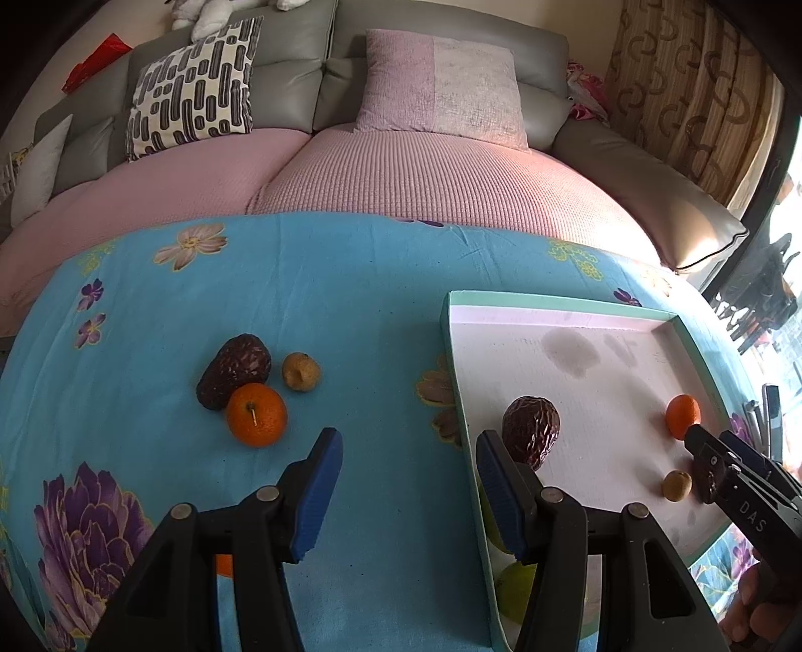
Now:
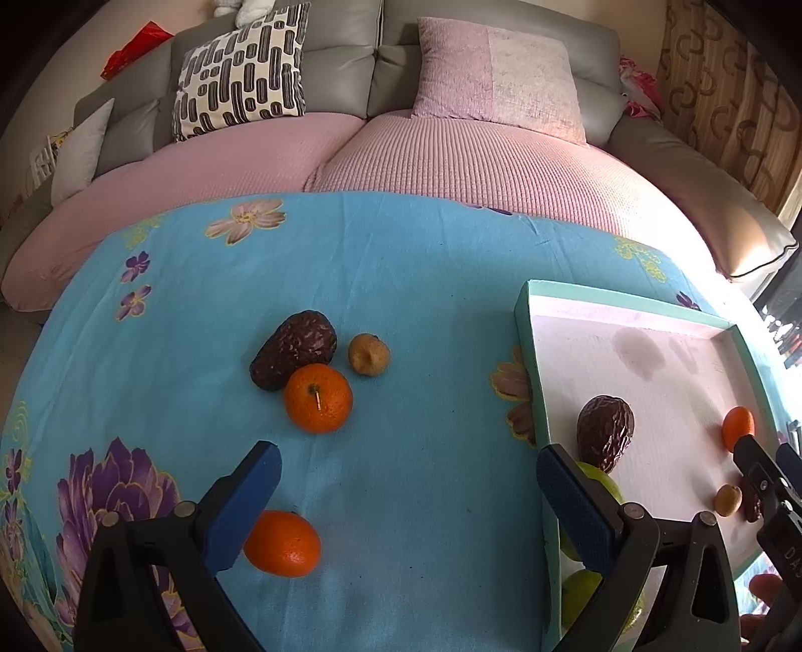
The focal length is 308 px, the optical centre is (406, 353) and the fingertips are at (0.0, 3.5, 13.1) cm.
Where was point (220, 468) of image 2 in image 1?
[174, 485]
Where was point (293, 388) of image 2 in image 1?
[233, 407]
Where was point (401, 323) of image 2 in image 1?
[331, 341]
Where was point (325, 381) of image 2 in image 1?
[260, 399]
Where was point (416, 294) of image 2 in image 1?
[345, 312]
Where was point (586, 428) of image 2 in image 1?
[508, 428]
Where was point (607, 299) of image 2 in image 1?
[534, 303]
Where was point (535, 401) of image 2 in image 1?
[458, 407]
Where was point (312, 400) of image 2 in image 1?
[249, 417]
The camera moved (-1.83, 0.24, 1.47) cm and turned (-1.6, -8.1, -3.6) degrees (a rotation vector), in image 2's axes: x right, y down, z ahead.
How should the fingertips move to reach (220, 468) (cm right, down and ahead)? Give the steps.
Match in image 1: (174, 485)
Lens distortion: too large to triangulate
Depth by eye ≈ 13.9 cm
Right of the camera ≈ -10.3 cm
Down from the camera ≈ 6.3 cm
From the fingertips = (right, down, depth) - fingertips = (-10.3, 6.3, 13.9) - (0.0, 3.5, 13.1) = (-10.3, 2.8, 0.8) cm
Is that point where the fingertips would close? no
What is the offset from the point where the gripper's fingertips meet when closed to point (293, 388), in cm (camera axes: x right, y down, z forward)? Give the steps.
Match in image 1: (233, 407)
Lens distortion: too large to triangulate
Depth by eye ≈ 14.5 cm
Right of the camera ≈ -5.6 cm
Down from the camera ≈ 1.7 cm
From the fingertips = (right, down, depth) - fingertips = (-5.6, 1.7, 14.5) - (0.0, 3.5, 13.1) = (-5.6, -1.8, 1.4) cm
Is that point where the fingertips would close? no
